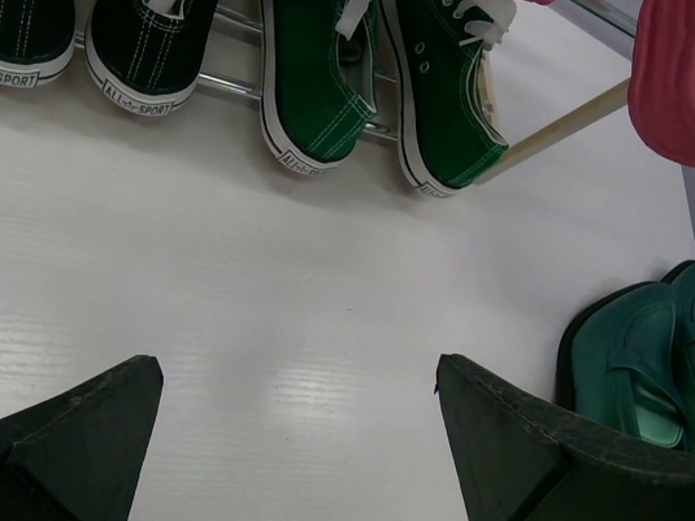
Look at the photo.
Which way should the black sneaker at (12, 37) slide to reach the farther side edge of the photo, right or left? Right.
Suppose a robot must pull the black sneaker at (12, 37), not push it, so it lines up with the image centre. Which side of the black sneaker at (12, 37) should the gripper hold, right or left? Right.
